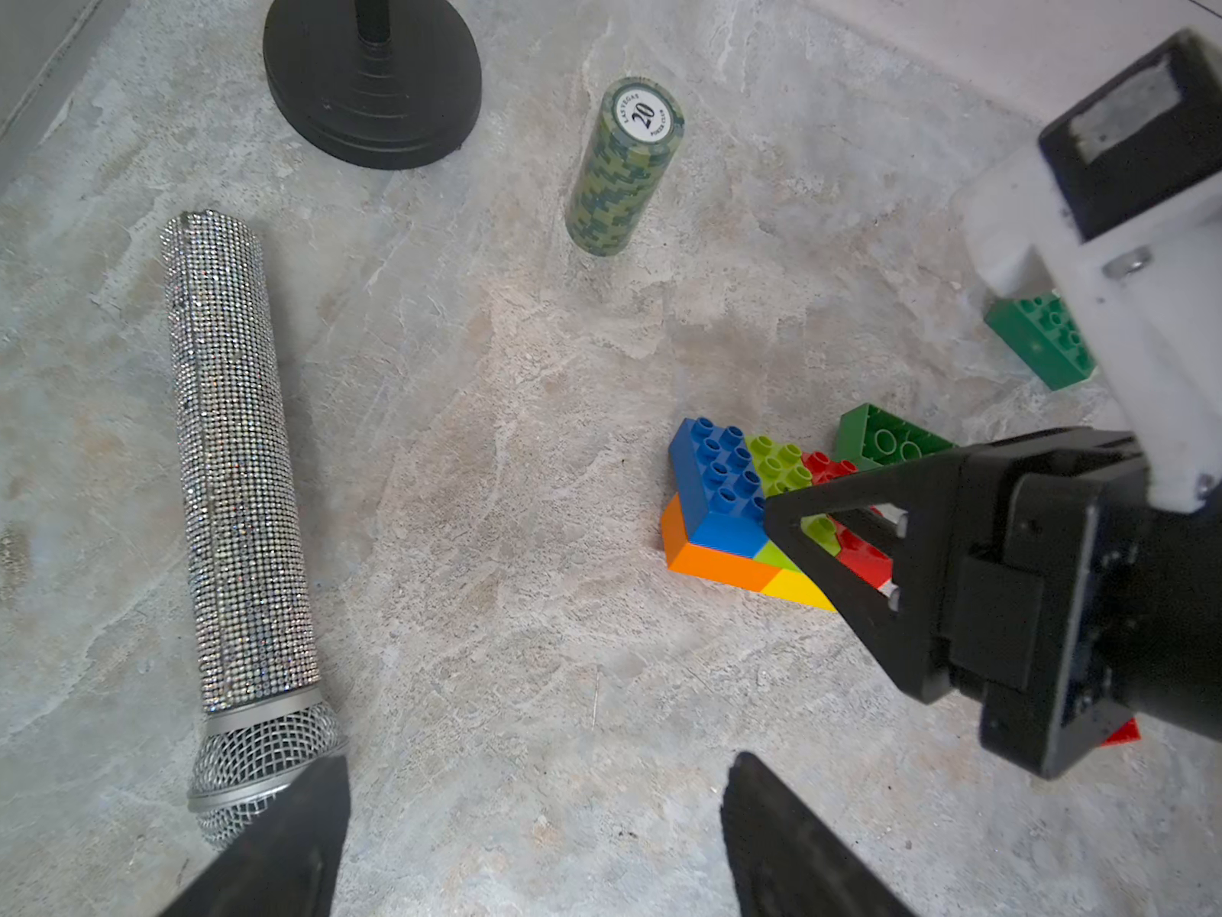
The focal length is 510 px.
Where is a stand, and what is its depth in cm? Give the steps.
Position in the image: (370, 85)
Edges: (268, 85), (482, 85)
Span in the image = 482 - 268 = 214 px
Real span ≈ 10.9 cm
Distance from the camera = focal length * real span / span in the image = 510 * 10.9 / 214 = 26.0 cm
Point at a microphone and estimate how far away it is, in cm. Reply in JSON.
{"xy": [236, 477], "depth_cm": 18.8}
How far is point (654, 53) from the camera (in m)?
0.329
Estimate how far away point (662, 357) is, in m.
0.279
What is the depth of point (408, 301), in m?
0.258
